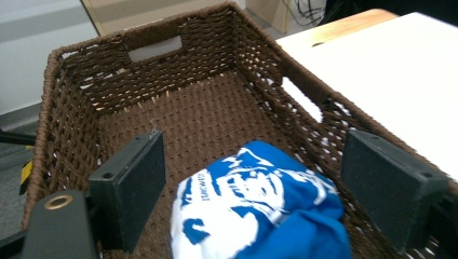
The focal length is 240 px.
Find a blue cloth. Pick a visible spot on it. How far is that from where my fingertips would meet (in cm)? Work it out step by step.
Where the fingertips would meet: at (249, 145), depth ≈ 11.4 cm
Blue cloth: at (259, 215), depth ≈ 18.4 cm
Forward = object depth - fingertip depth = 18.4 - 11.4 = 7.0 cm
Right of the fingertips ≈ 1.4 cm
Down from the fingertips ≈ 6.0 cm
Straight-line distance = √(forward² + right² + down²) = √(7.0² + 1.4² + 6.0²) = 9.3 cm
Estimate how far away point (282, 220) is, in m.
0.200
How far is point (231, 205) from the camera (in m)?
0.194
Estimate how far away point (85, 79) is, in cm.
33.5
